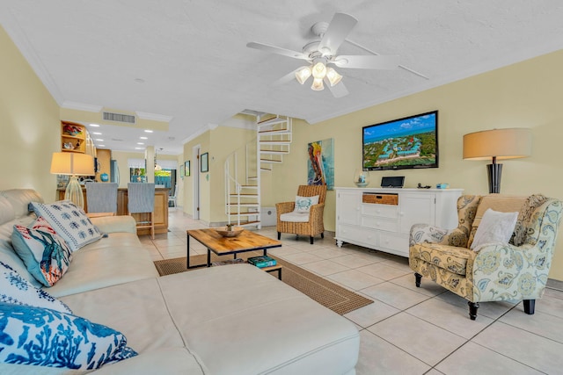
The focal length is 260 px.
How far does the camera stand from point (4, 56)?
233 cm

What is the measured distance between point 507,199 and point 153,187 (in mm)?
4852

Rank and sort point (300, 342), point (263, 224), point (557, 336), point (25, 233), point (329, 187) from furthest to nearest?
1. point (263, 224)
2. point (329, 187)
3. point (557, 336)
4. point (25, 233)
5. point (300, 342)

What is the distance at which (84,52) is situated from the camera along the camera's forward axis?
2779 millimetres

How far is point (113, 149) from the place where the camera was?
30.2 feet

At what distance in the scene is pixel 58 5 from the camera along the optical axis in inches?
81.1

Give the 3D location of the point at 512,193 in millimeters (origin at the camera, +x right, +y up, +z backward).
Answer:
(2450, -65, -2799)

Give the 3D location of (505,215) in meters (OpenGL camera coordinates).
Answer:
(1.85, -0.23, -2.18)

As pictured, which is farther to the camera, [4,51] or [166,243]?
[166,243]

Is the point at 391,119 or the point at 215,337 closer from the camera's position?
the point at 215,337

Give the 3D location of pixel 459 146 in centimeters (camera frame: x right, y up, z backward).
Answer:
(218, 51, -323)

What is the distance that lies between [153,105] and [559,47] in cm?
534

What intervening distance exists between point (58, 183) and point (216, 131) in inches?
120

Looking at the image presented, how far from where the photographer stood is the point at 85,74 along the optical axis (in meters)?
3.33

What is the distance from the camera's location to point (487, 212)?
233 centimetres

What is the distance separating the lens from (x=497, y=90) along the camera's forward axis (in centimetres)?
291

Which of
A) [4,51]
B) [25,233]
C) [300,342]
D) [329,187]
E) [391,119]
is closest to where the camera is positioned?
[300,342]

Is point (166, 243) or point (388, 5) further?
point (166, 243)

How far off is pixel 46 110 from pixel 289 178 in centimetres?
432

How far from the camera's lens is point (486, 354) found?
5.16ft

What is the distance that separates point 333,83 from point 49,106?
13.5 ft

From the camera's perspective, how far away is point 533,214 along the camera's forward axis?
2.05 m

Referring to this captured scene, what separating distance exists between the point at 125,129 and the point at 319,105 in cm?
410
